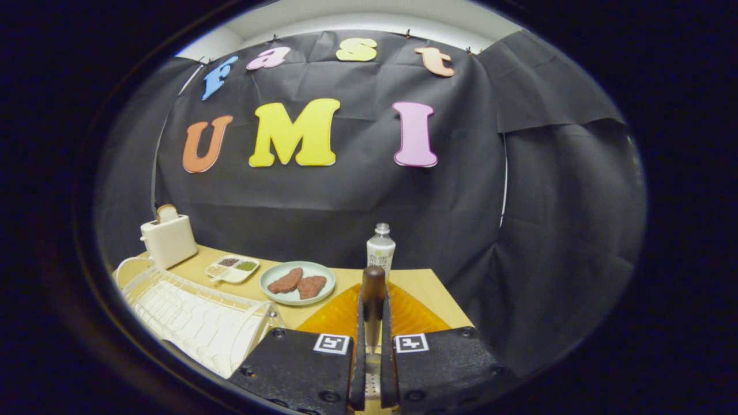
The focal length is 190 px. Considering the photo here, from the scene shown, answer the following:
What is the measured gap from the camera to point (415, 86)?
1.932 feet

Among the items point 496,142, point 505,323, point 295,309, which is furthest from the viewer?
point 496,142

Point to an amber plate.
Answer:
(339, 314)

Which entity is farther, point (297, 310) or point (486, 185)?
point (486, 185)

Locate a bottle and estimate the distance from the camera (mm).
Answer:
[381,249], 363 mm

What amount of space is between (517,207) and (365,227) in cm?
61.8

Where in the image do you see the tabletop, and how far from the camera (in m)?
[429,285], 0.492 m

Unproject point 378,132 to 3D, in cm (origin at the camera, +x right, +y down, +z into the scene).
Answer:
(1.5, -32.7, 61.2)

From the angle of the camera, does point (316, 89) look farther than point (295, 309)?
Yes

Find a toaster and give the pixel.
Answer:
(168, 239)

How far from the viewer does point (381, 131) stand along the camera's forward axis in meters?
0.612

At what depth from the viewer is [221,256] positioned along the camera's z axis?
506 millimetres

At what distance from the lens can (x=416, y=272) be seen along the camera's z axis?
58.2cm

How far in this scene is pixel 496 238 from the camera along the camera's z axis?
2.291 ft

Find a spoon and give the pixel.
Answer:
(373,305)

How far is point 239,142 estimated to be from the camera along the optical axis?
0.545 meters

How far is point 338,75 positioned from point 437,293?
969mm

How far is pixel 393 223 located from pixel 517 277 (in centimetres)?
57.0

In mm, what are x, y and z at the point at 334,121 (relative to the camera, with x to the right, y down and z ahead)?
(-146, -378, 591)

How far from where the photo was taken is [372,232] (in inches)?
26.15

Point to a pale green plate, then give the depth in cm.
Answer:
(271, 275), 44.2 cm

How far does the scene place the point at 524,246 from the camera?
51.6 cm

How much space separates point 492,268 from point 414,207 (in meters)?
0.500
